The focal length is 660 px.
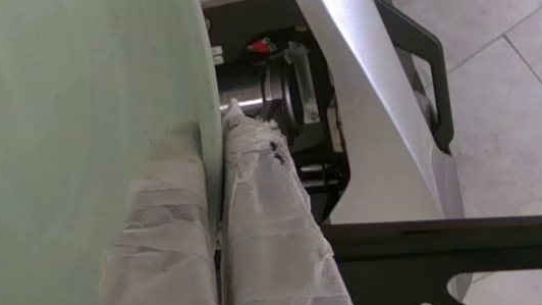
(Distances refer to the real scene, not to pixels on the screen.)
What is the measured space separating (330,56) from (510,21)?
33.5cm

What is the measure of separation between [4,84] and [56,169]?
0.092ft

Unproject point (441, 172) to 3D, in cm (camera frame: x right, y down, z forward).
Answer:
(22.1, 2.9, 92.0)

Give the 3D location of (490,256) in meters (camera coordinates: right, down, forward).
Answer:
(0.077, 0.038, 0.251)

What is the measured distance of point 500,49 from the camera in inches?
41.75

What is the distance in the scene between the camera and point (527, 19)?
1038 mm

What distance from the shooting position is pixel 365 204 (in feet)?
3.060

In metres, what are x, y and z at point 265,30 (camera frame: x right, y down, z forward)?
(-0.011, -0.160, 0.876)

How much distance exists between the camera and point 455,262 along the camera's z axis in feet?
0.822

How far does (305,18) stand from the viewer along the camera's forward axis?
0.854 meters

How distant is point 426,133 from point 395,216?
0.392ft

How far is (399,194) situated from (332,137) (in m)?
0.117

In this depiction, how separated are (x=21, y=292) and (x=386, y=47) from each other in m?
0.729

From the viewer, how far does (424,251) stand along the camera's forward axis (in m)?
0.253

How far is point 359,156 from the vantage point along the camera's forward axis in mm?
906

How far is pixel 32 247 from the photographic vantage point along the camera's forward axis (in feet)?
0.618

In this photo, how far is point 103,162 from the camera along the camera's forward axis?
17.1 cm
